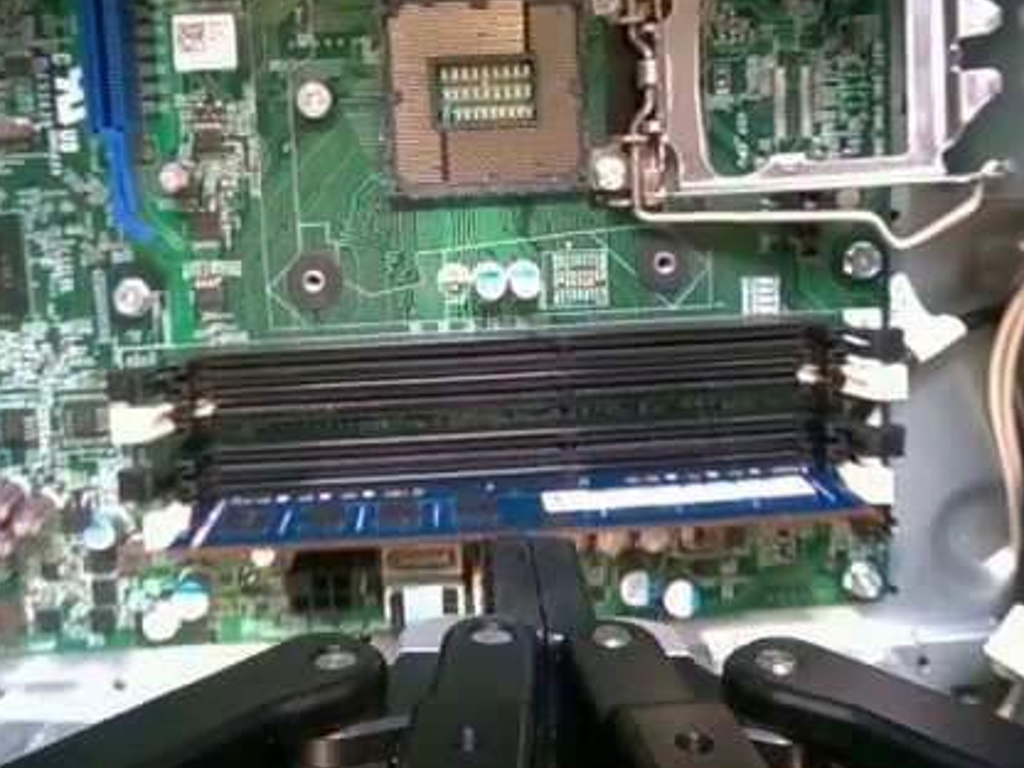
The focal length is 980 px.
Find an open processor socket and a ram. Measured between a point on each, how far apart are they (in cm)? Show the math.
Open processor socket: at (483, 92), depth ~ 20.4 cm
Ram: at (508, 508), depth ~ 19.5 cm
Offset across the image ~ 8.5 cm
Depth offset = 20.4 - 19.5 = 0.9 cm
Distance = sqrt(offset across the image**2 + depth offset**2) = sqrt(8.5**2 + 0.9**2) = 8.5 cm
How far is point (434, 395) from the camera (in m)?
0.21
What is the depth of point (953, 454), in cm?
22.7
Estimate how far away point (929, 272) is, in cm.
22.0
